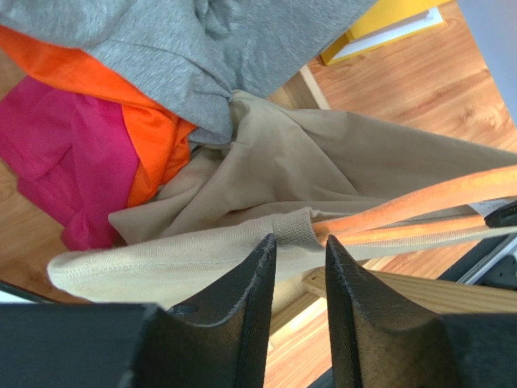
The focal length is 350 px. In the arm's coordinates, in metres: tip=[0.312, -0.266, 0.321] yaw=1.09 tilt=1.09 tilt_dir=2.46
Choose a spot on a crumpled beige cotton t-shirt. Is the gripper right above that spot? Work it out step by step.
Crumpled beige cotton t-shirt: pixel (341, 161)
Where the gripper would land: (300, 241)
Offset right in the picture ≈ 0.125 m
Offset up in the picture ≈ 0.102 m
Picture right, in the arm's axes = (cos(yaw), sin(yaw)) = (cos(1.09), sin(1.09)) = (0.462, 0.887)
Picture up, in the arm's axes = (-sin(yaw), cos(yaw)) = (-0.887, 0.462)
Move = offset right * picture right + offset up * picture up = 0.125 * (0.462, 0.887) + 0.102 * (-0.887, 0.462) = (-0.033, 0.158) m
New position = tip + move = (0.312, -0.266) + (-0.033, 0.158) = (0.279, -0.108) m
Distance to move = sqrt((-0.033)^2 + 0.158^2) = 0.161 m
Lined up (within 0.02 m)? 0.161 >= 0.02, so no
